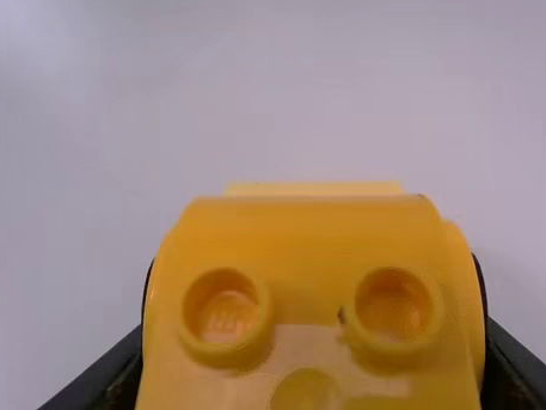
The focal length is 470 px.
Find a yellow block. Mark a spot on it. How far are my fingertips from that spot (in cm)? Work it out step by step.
Where the fingertips would meet: pixel (317, 348), depth ~ 9.5 cm
Yellow block: pixel (314, 320), depth ~ 6.6 cm
Ahead = object depth - fingertip depth = 6.6 - 9.5 = -2.9 cm
Right of the fingertips ~ -0.1 cm
Down from the fingertips ~ -1.5 cm
Straight-line distance = sqrt(ahead**2 + right**2 + down**2) = sqrt((-2.9)**2 + (-0.1)**2 + (-1.5)**2) = 3.3 cm
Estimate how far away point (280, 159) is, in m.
0.14
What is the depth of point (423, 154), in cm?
13.5
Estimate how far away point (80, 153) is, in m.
0.14
